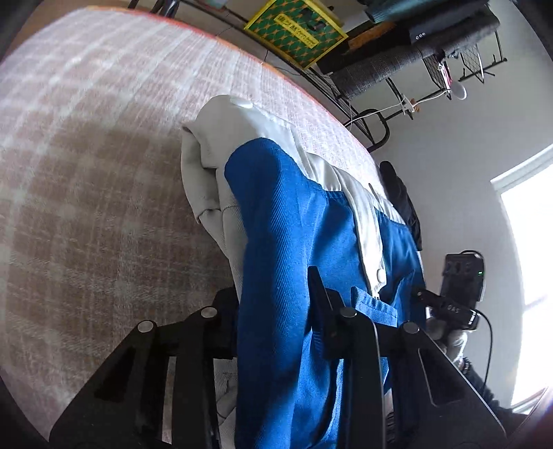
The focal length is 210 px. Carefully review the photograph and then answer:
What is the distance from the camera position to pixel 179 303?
11.6cm

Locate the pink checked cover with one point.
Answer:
(86, 173)

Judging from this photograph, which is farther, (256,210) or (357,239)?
(357,239)

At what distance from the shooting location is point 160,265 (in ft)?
0.386

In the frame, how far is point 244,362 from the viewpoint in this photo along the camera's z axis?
62mm

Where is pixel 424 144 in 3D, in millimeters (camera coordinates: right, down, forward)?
(1033, -517, 1177)

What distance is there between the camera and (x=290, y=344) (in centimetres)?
6.5

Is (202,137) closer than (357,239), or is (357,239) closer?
(202,137)

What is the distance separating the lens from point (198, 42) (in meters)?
0.223

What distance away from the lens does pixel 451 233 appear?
0.950 meters

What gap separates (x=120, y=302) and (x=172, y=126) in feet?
0.469

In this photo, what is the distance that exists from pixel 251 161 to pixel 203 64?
0.216 m

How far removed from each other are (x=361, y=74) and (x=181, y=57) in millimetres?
713

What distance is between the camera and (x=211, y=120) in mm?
125

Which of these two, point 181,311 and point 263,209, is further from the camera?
point 181,311

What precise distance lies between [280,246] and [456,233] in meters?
1.348

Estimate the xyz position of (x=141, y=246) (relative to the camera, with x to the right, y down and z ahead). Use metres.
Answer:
(-0.084, 0.018, 0.113)

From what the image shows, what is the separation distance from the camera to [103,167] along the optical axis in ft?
0.352
